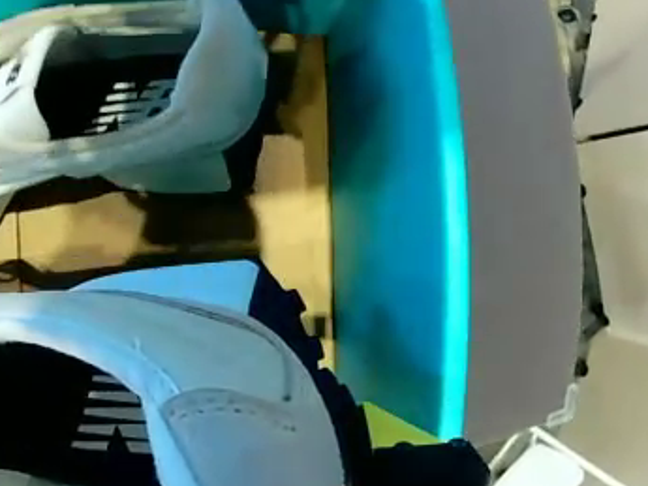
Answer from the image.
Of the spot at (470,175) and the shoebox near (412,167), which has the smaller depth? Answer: Should be the shoebox near (412,167).
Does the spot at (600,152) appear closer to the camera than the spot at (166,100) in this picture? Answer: no
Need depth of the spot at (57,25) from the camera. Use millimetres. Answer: About 123 mm.
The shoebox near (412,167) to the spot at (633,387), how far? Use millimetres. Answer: Best guess: 1341 mm.
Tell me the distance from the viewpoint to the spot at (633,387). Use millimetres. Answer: Close to 930 mm.
